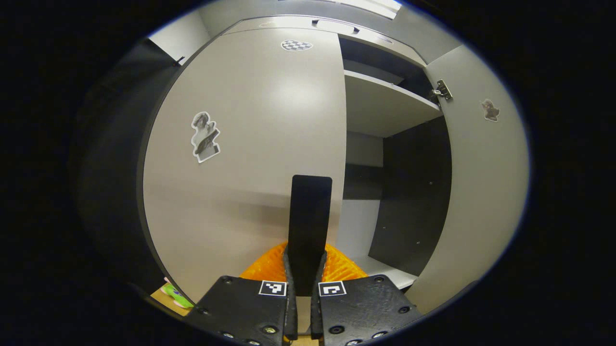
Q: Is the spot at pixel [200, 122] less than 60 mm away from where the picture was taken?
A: nope
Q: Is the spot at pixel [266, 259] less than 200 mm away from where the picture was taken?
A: yep
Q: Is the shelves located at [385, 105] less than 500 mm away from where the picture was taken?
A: yep
